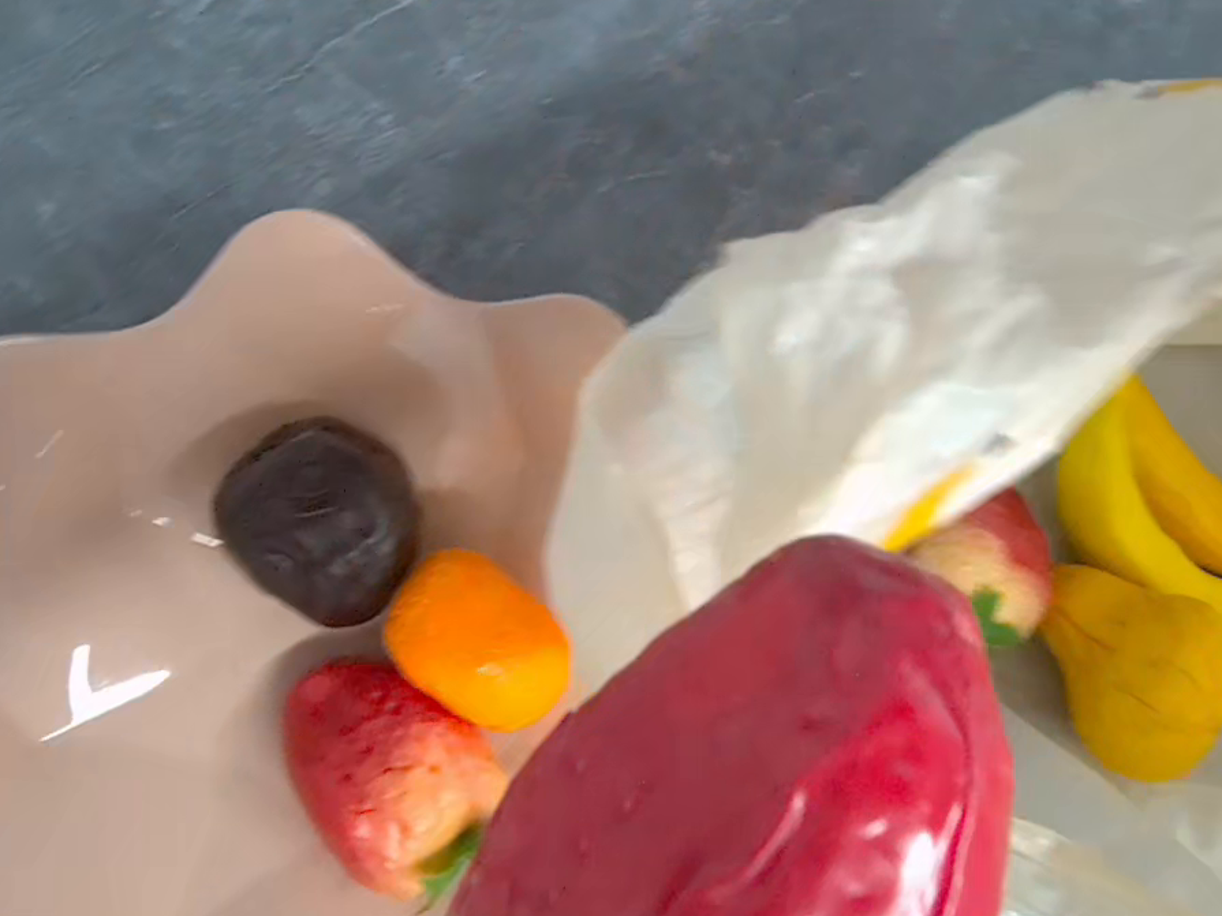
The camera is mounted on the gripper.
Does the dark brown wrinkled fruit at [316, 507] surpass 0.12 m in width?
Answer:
Nope
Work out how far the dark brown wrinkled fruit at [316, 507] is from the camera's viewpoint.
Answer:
About 26 cm
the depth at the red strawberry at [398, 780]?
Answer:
About 26 cm
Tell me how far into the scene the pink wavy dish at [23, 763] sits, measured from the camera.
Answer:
About 26 cm
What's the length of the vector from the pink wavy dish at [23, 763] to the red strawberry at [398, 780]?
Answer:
About 10 cm
